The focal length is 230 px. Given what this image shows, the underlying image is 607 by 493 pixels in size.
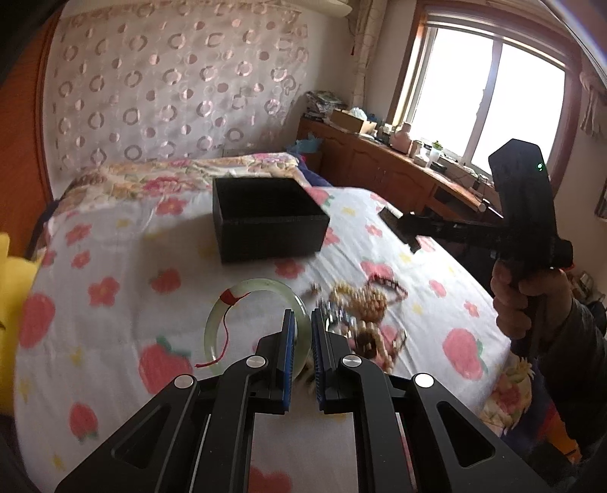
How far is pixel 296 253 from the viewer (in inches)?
11.36

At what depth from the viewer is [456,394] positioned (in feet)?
0.576

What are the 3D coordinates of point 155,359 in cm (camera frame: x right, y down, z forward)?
(-12.3, 8.5, 15.2)

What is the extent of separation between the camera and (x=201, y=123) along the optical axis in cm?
159.5

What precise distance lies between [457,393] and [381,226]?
1.034 ft

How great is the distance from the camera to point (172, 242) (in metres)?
0.264

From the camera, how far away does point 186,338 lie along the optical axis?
17.7 cm

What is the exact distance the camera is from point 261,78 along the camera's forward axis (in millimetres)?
1556

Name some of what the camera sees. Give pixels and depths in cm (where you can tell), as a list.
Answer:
- open black box [266, 220]: 24.0 cm
- pale green jade bangle [213, 322]
- floral sheet [114, 235]: 24.5 cm

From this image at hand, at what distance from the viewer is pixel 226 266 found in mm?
255

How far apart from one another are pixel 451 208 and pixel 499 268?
1.242m

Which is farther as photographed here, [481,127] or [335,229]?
[481,127]

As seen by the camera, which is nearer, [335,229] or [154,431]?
[154,431]

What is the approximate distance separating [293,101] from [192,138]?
0.997 m

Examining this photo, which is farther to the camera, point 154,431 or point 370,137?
point 370,137

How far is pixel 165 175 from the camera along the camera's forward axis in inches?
39.07

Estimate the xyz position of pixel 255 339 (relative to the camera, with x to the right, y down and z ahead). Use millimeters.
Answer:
(-42, 72, 194)

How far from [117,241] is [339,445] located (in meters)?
0.338
